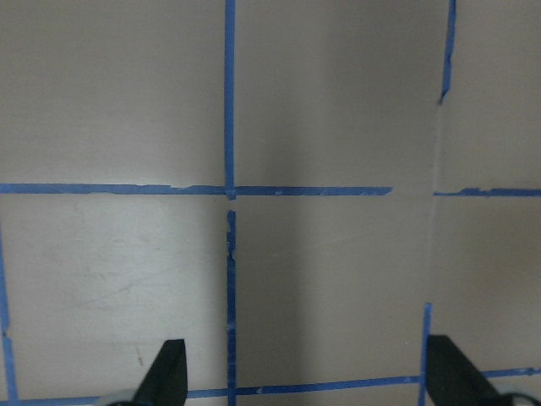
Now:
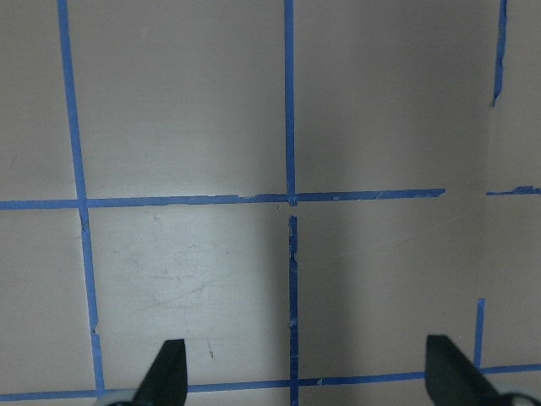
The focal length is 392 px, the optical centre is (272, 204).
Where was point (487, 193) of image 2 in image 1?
[434, 193]
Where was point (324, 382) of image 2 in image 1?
[264, 391]
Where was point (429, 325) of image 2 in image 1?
[376, 329]
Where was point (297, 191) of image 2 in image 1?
[236, 184]
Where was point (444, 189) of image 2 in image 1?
[390, 188]
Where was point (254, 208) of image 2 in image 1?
[187, 200]
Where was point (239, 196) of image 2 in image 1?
[171, 187]
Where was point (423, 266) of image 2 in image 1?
[368, 268]
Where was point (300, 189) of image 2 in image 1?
[239, 181]
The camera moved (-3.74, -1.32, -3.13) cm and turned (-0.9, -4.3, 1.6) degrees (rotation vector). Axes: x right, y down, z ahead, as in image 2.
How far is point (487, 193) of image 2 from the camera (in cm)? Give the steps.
In image 1: (434, 193)
Lens distortion: small
Without the rotation = (434, 193) rotated by (0.9, 4.3, -1.6) degrees = (469, 181)
Disparity in x = 469 - 487 = -18 px
Pixels from centre = 469 - 272 = 197 px
Depth = (focal length * move right - pixels from centre * move ahead) / disparity = (392 * (-3.74) - 197 * (-3.13)) / (-18) = (-1466.08 - (-616.61)) / (-18) = -849.47 / (-18) = 47.2 cm
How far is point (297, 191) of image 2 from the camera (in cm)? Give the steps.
In image 1: (236, 184)
Lens distortion: small
Without the rotation = (236, 184) rotated by (0.9, 4.3, -1.6) degrees = (265, 179)
Disparity in x = 265 - 297 = -32 px
Pixels from centre = 265 - 272 = -7 px
Depth = (focal length * move right - pixels from centre * move ahead) / disparity = (392 * (-3.74) - (-7) * (-3.13)) / (-32) = (-1466.08 - 21.91) / (-32) = -1487.99 / (-32) = 46.5 cm
